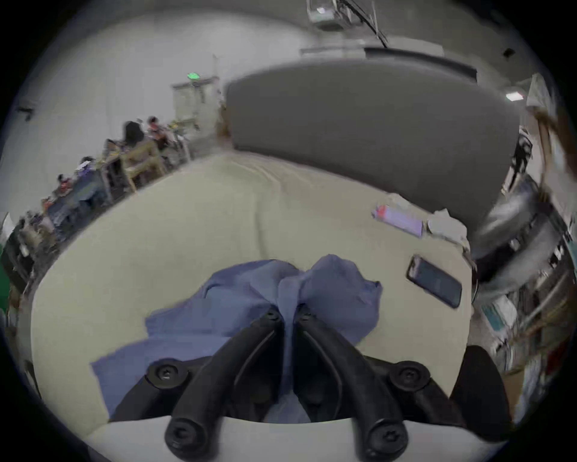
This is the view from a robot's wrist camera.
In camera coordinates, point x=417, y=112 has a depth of 0.325 m.
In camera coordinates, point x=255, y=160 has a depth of 0.839 m.
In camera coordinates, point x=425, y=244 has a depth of 0.360 m.
